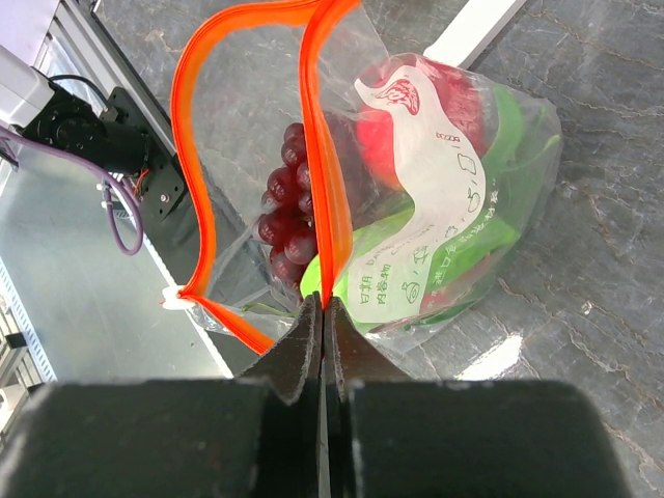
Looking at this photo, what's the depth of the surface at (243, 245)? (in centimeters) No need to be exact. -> Roughly 46 centimeters
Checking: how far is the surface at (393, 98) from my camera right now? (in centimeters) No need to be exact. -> Roughly 19 centimeters
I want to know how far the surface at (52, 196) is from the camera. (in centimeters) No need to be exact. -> Roughly 67 centimeters
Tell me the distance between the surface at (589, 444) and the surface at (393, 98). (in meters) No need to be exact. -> Roughly 0.18 meters
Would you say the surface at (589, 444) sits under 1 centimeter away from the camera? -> No
